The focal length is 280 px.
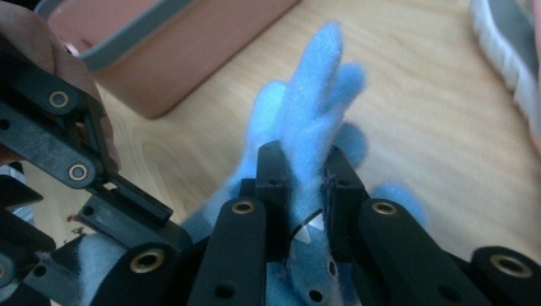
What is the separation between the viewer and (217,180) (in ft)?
0.724

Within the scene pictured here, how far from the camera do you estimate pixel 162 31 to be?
0.225 metres

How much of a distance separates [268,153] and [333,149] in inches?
0.94

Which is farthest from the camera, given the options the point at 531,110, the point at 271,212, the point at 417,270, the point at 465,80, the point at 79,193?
the point at 79,193

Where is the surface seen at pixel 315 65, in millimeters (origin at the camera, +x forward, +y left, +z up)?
(83, -14, 26)

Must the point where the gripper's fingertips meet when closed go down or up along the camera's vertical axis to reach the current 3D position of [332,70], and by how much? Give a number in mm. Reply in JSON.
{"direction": "up", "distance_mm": 31}

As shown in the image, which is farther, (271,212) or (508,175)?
(508,175)

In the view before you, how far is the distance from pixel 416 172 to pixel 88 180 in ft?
0.576

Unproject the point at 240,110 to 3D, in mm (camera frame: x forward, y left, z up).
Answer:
(252, 27, 38)

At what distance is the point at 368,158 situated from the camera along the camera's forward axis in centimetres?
19.1

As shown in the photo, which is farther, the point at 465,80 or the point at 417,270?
the point at 465,80

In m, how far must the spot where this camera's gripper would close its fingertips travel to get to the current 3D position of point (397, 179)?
0.099

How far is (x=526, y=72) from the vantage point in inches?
6.29

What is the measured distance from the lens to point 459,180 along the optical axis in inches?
6.54

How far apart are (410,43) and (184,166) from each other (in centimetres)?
21.7

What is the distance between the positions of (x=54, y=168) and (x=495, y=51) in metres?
0.245

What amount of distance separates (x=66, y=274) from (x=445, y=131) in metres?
0.211

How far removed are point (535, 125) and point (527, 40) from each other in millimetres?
58

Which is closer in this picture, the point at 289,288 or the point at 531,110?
the point at 289,288

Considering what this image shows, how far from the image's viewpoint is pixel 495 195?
0.513 feet

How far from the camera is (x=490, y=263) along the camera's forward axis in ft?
0.176

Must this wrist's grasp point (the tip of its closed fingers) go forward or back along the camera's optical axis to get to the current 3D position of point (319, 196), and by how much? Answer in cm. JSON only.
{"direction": "back", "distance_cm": 2.8}

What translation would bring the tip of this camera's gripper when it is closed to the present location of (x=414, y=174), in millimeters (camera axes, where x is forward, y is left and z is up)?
(64, -83, -7)

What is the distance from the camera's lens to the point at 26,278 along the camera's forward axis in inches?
3.26

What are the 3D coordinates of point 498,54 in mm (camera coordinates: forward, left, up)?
(179, -149, 64)

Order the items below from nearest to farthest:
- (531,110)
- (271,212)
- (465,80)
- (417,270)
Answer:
(417,270)
(271,212)
(531,110)
(465,80)

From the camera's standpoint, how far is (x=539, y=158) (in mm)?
159
